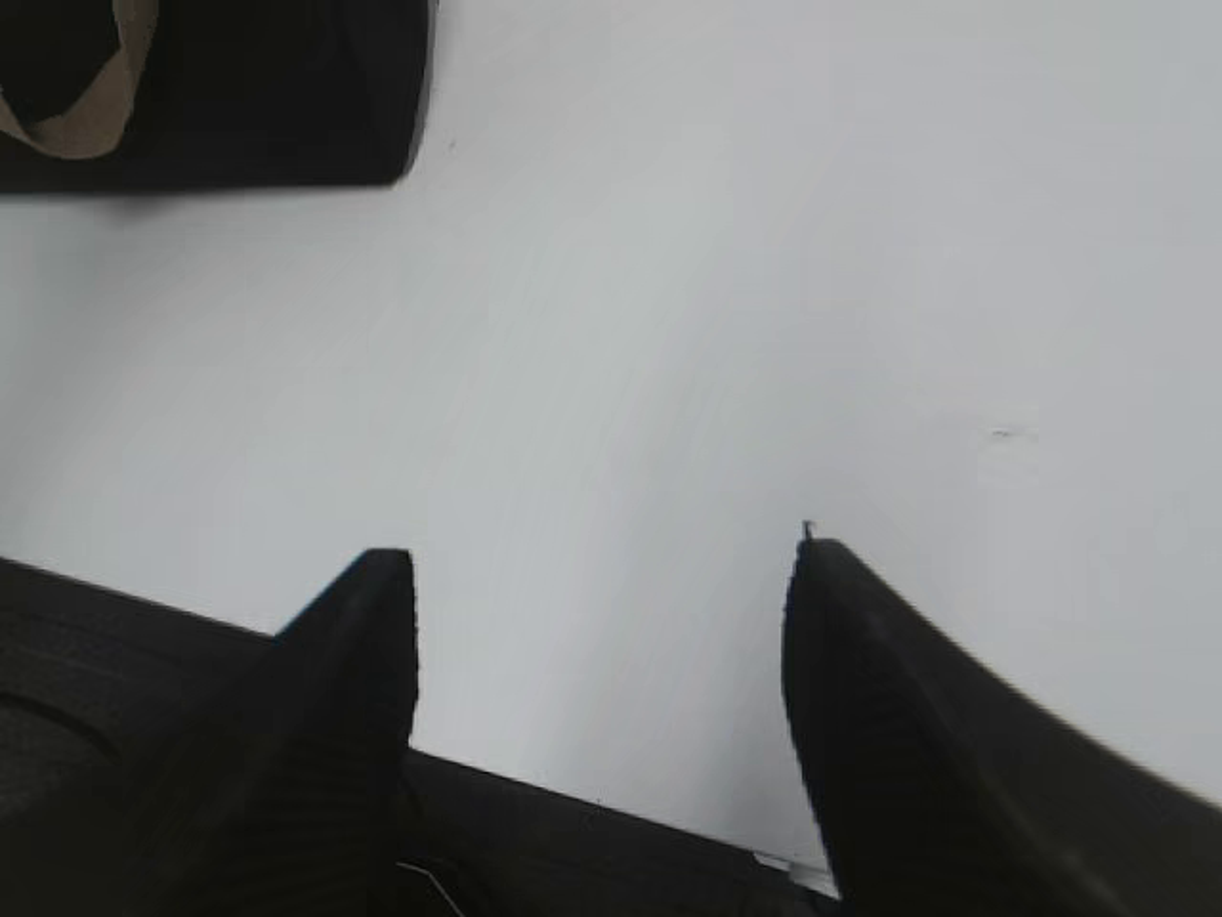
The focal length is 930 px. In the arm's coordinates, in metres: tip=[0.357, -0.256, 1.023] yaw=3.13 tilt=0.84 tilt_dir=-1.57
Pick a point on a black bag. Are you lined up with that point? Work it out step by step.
Black bag: at (270, 98)
Spot straight below the gripper: (599, 761)
Error right in the image ≈ -0.136 m
Error up in the image ≈ 0.258 m
Image right, in the arm's axes = (cos(yaw), sin(yaw)) = (cos(3.13), sin(3.13)) = (-1.000, 0.012)
Image up, in the arm's axes = (-sin(yaw), cos(yaw)) = (-0.012, -1.000)
Move = error right × image right + error up × image up = -0.136 × (-1.000, 0.012) + 0.258 × (-0.012, -1.000) = (0.133, -0.260) m
New position = tip + move = (0.357, -0.256) + (0.133, -0.260) = (0.490, -0.516) m
Length of the move = √(0.133² + (-0.260)²) = 0.292 m
Lined up (within 0.02 m)? 0.292 ≥ 0.02, so no
